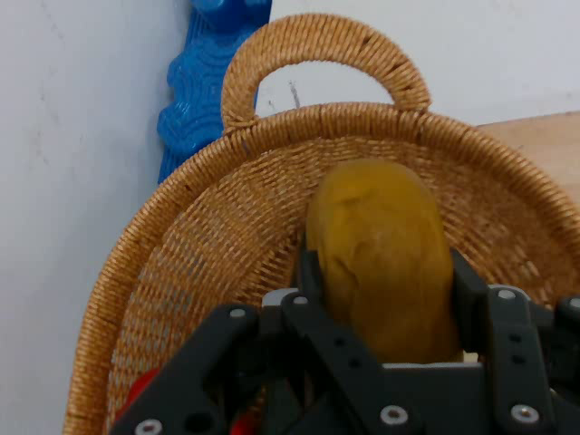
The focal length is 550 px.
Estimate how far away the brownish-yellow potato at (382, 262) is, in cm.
17.2
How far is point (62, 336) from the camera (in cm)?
42.8
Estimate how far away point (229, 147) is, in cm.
29.9
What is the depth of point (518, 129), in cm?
31.9
